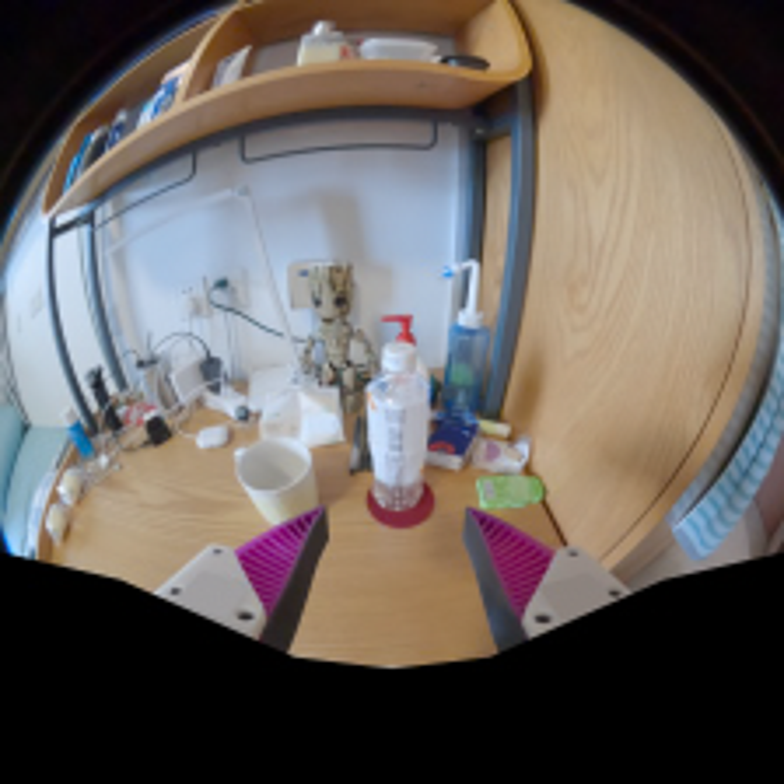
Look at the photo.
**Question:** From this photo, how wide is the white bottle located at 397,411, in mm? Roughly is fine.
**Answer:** Just about 52 millimetres.

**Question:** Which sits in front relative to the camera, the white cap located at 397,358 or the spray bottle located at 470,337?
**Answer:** The nearer one is the white cap.

